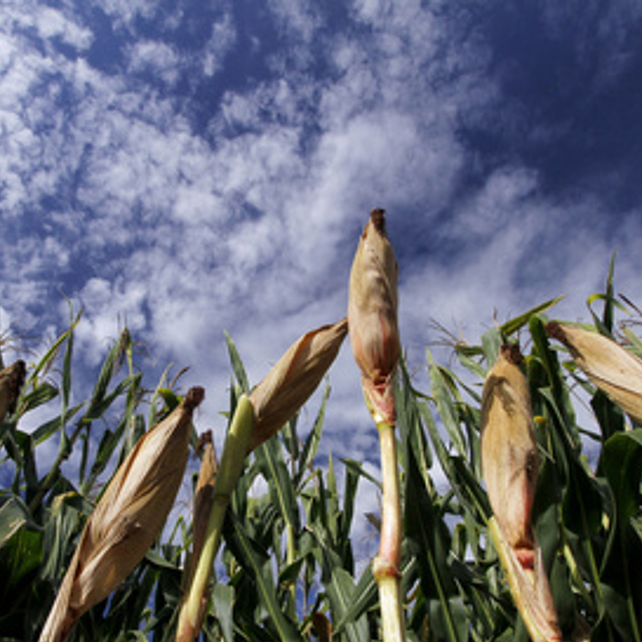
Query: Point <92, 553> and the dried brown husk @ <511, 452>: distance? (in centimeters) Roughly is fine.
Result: 36
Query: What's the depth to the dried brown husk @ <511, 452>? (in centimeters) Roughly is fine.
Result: 61
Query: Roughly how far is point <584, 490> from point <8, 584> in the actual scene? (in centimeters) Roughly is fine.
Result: 69
